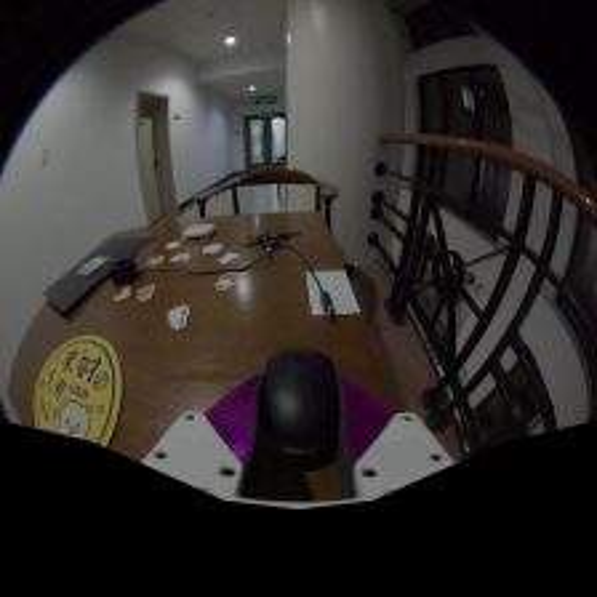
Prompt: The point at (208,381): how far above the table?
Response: Its height is 0.0 centimetres.

